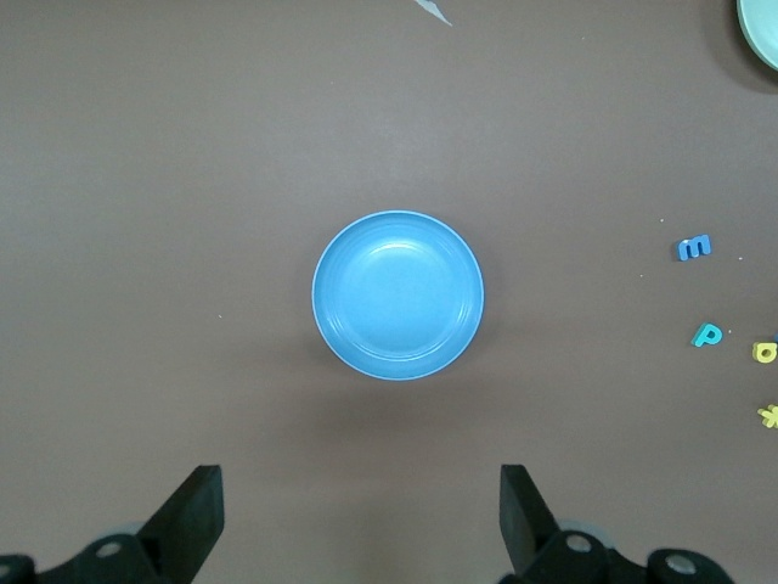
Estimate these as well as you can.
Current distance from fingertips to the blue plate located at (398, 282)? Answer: 39.8 centimeters
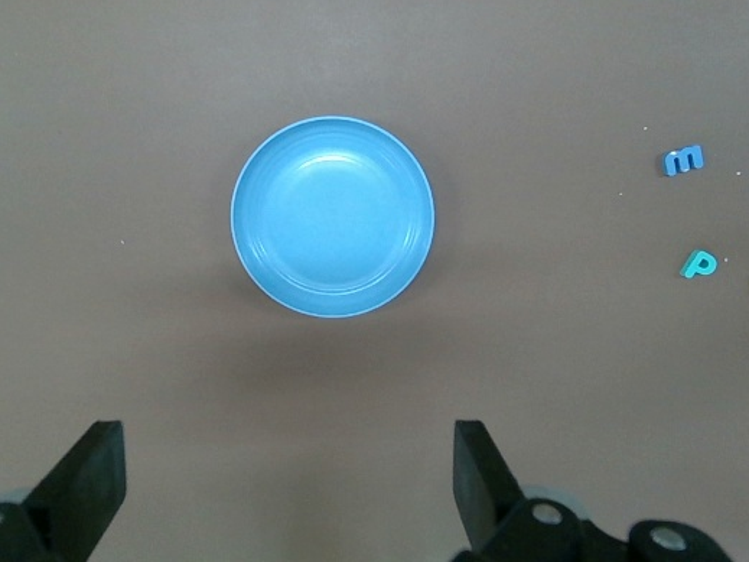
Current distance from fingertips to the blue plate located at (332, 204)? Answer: 39.9 centimeters
